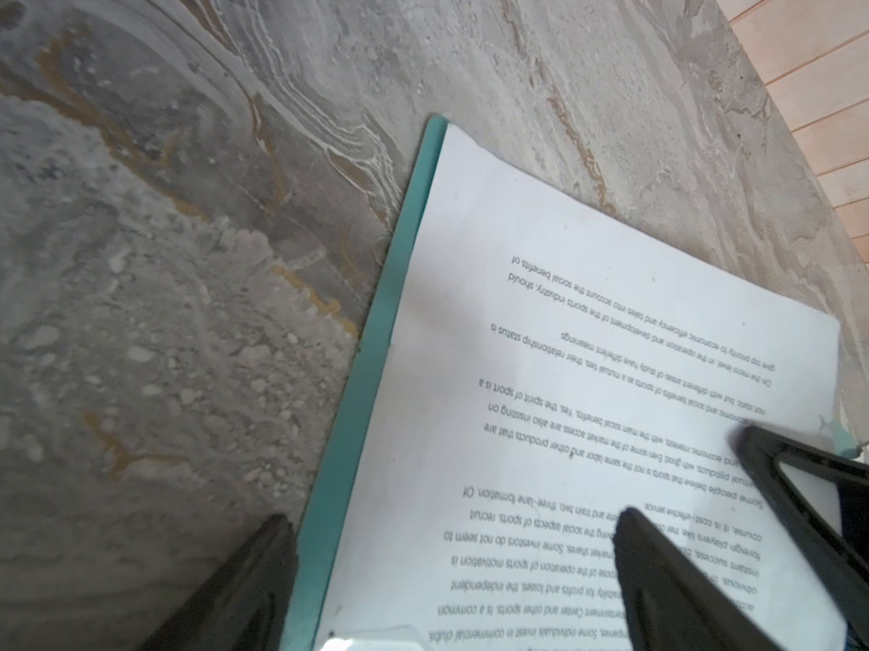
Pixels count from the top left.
Q: What's the forward offset of the sheet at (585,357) from the fingertips along the tool axis (centimetres)? Digits only.
A: 7.9
Q: Is the teal folder less than 1.4 cm from the gripper's fingertips?
A: No.
Q: Tell me the sideways distance I'd have to cover to line up with the sheet. Answer in centimetres. Digits only. Count right as positive.
A: 5.7
